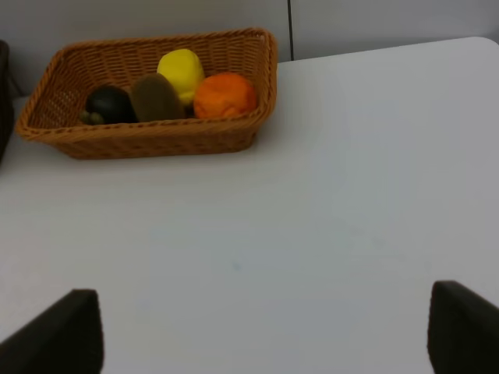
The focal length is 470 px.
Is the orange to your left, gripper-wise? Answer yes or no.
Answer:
Yes
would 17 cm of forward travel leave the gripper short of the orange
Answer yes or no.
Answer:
Yes
